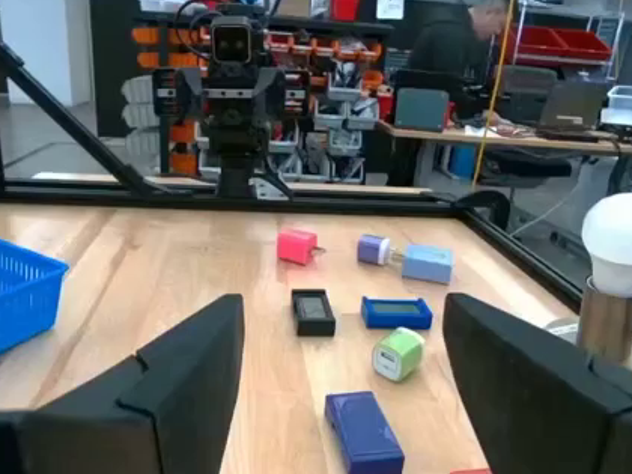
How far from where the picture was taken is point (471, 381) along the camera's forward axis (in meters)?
0.09

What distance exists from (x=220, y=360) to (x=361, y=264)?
1.699ft

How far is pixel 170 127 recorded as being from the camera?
8.638 feet

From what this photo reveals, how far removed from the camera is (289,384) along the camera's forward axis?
36.9 centimetres

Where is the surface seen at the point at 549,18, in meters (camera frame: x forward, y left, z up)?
(4.794, -2.295, 2.146)

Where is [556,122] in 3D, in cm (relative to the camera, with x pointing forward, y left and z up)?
(273.7, -133.4, 63.8)

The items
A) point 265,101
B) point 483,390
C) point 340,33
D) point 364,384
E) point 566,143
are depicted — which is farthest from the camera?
point 566,143

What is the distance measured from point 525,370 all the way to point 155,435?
5.4 cm

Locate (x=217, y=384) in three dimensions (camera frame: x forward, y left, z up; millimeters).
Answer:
(83, 17, -25)

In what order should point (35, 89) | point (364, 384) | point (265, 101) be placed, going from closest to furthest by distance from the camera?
point (364, 384), point (265, 101), point (35, 89)

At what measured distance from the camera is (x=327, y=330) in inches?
17.11

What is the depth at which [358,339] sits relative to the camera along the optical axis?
43.6 cm

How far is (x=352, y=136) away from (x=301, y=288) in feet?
6.21

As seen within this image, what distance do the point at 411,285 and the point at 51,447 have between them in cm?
52.8

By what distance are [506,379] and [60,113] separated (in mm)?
725

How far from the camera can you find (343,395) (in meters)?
0.34

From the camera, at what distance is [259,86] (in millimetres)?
534

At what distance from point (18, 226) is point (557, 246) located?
3169mm

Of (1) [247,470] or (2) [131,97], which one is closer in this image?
(1) [247,470]

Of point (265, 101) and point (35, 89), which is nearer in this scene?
point (265, 101)

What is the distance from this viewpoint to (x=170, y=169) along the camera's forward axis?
2.69m

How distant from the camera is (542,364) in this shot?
7.1cm

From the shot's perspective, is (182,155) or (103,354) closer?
(103,354)
